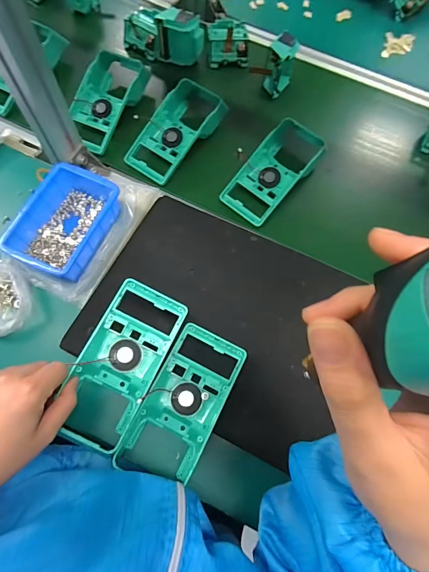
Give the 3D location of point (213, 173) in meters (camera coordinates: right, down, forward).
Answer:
(-0.001, -0.185, 0.534)

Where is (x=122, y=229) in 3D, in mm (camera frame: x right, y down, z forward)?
(-133, -82, 468)

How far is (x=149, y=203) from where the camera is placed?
1.579 feet

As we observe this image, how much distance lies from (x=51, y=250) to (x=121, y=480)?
12.03 inches

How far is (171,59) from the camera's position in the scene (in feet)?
2.01

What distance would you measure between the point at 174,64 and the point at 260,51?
165 mm

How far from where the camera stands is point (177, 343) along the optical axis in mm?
376

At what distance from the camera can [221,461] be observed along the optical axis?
37.7 centimetres

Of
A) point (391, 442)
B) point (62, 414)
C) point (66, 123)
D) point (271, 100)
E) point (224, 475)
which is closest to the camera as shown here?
point (391, 442)

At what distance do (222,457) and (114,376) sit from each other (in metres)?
0.16

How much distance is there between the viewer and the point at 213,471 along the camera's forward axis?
373 mm

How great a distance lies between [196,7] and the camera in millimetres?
635

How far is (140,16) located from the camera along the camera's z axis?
58.8cm

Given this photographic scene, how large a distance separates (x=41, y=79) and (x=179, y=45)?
0.32m

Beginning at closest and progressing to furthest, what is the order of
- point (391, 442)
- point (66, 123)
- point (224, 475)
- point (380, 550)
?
point (391, 442) → point (380, 550) → point (224, 475) → point (66, 123)

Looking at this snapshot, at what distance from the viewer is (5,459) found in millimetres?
265

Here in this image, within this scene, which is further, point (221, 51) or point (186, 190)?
point (221, 51)

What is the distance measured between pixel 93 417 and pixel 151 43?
0.64m

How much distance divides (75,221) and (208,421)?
1.087ft

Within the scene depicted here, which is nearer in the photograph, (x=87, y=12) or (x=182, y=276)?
(x=182, y=276)

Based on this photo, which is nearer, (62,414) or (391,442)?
(391,442)

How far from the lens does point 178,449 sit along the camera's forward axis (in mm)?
382

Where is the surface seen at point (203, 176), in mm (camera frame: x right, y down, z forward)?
(-18, -180, 531)
